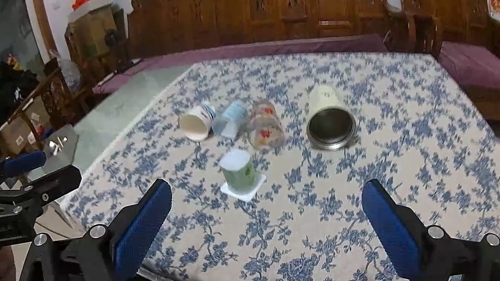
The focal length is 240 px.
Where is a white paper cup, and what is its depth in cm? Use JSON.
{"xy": [194, 123], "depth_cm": 50.6}
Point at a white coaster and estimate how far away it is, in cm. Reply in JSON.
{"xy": [247, 197], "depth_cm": 36.6}
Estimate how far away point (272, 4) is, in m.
1.422
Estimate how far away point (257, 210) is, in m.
0.342
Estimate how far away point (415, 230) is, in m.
0.068
